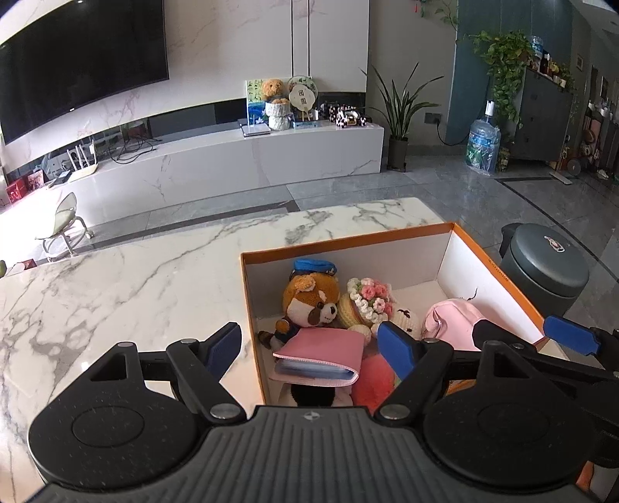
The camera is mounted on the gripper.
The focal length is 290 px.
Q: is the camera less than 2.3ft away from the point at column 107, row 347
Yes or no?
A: yes
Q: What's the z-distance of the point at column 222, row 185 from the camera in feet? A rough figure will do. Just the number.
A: 5
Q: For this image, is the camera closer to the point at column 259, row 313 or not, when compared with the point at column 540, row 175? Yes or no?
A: yes
